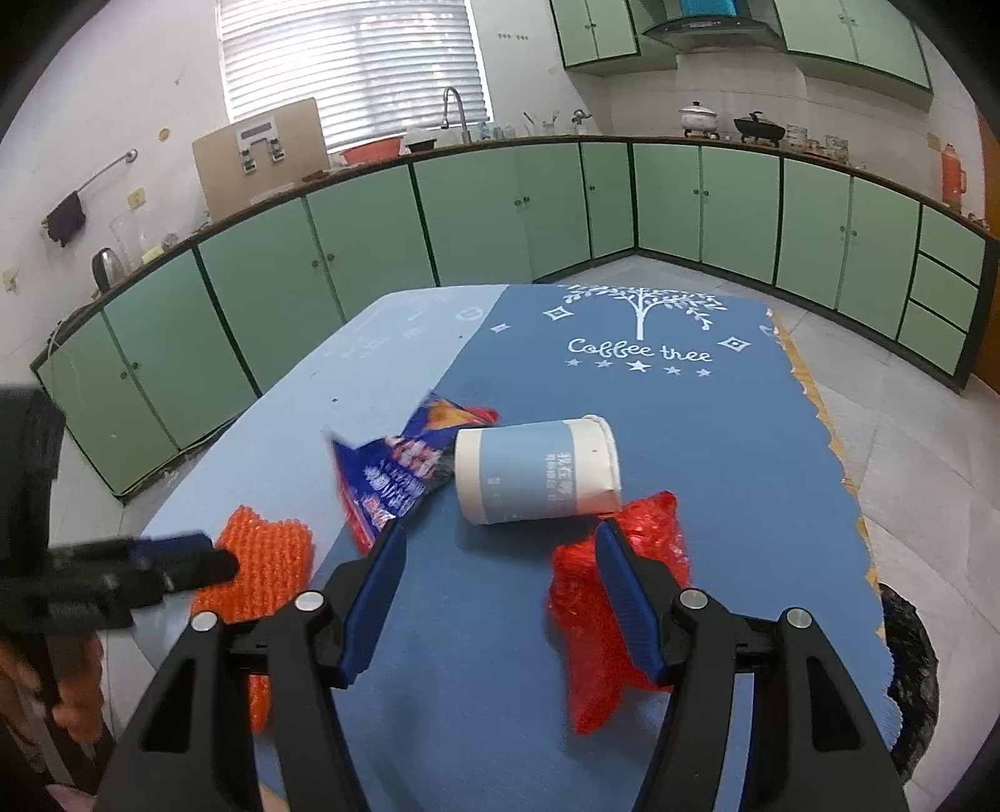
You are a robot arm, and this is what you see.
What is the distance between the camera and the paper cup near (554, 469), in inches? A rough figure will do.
7 inches
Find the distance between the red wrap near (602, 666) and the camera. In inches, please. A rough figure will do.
4 inches
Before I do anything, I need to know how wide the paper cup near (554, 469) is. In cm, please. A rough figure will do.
5 centimetres
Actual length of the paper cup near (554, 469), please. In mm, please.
76 millimetres
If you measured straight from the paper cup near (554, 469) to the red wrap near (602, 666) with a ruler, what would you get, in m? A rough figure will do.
0.09 metres
